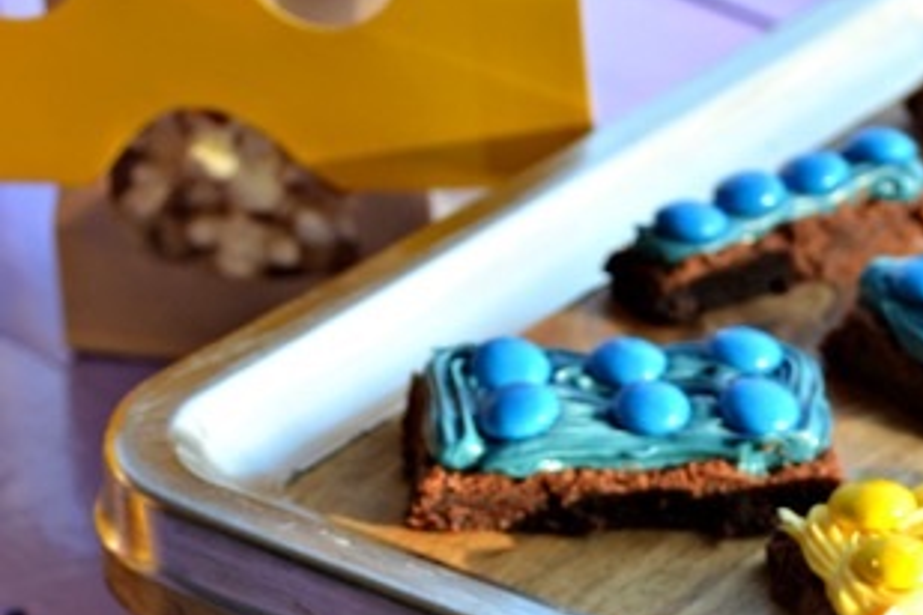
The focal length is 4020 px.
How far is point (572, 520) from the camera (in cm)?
65.2
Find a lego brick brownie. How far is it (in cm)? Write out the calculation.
Pixel: (616, 437)
Edges: (404, 443), (828, 428)
Size in the image = √((828 − 404)² + (443 − 428)²) = 424 px
Real size ≈ 6.9 cm
Distance from the camera = focal length × real size / size in the image = 4020 × 6.9 / 424 = 65.4 cm
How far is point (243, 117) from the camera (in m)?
0.75
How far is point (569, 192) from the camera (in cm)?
73.4
